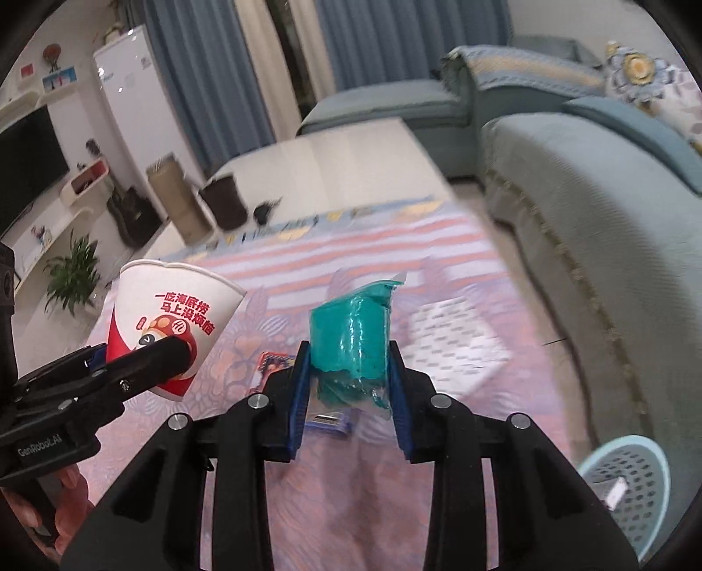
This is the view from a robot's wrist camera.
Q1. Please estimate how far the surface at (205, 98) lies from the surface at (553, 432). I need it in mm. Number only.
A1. 2539

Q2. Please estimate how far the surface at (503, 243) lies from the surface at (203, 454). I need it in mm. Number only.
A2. 985

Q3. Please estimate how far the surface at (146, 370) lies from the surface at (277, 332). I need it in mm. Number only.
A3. 184

